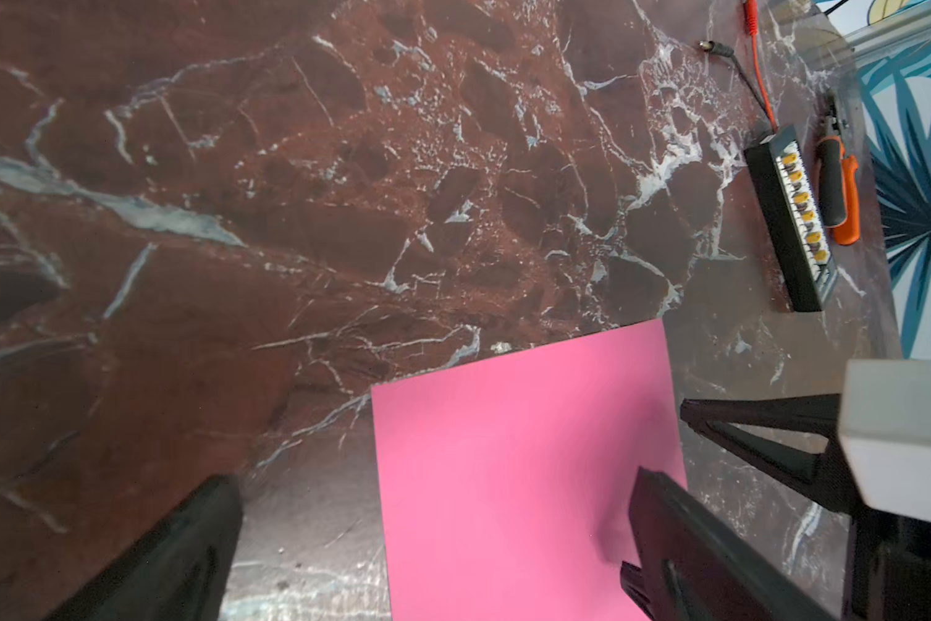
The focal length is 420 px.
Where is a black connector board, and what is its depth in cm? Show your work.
Position in the image: (779, 178)
Edge pixels: (767, 136), (822, 309)
Span in pixels = √((822 - 767)² + (309 - 136)²) = 182 px
Physical span ≈ 14.6 cm
Distance from the camera = focal length · physical span / span in pixels = 420 · 14.6 / 182 = 33.7 cm
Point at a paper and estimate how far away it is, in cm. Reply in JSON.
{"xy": [516, 440], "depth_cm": 18.0}
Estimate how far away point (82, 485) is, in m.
0.104
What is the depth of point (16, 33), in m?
0.109
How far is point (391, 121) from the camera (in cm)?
16.7
